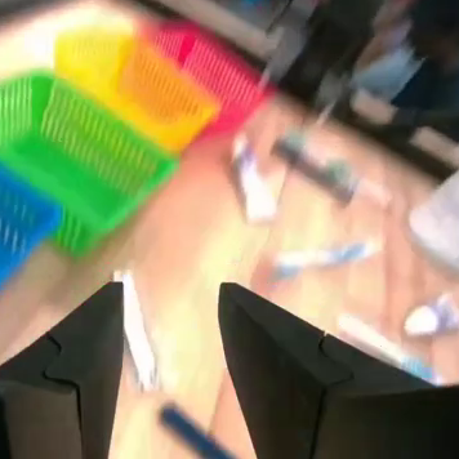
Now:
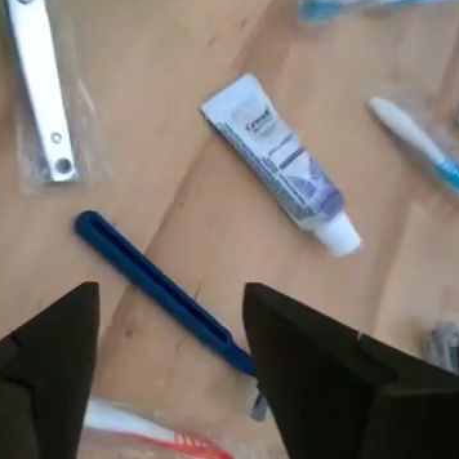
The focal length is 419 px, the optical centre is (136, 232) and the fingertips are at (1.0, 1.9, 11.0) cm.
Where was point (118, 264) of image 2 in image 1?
[188, 444]
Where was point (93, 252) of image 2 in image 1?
[172, 433]
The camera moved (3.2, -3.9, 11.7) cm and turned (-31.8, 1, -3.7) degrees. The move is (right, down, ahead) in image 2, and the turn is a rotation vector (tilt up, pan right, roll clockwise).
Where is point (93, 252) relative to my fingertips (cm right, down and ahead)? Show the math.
Match in image 1: (172, 433)
Lens distortion: small
Corrected for the turn = (172, 433) rotated by (31.8, -1, 3.7) degrees = (157, 188)
Shift in x = 157 - 93 = 64 px
Pixels from centre = 157 - 136 = 21 px
Depth = (focal length * move right - pixels from centre * move ahead) / shift = (419 * 3.2 - 21 * 11.7) / 64 = (1340.8 - 245.7) / 64 = 1095.1 / 64 = 17.1 cm
Right of the camera = (x - centre x) * depth / focal length = (93 - 136) * 17.1 / 419 = -1.8 cm
Down from the camera = (y - centre y) * depth / focal length = (252 - 232) * 17.1 / 419 = 0.8 cm
Offset = (right, down, depth) - fingertips = (-1.8, 0.8, 17.1) - (1.0, 1.9, 11.0) = (-2.8, -1.1, 6.1) cm
Would the fingertips close on that exact spot? no
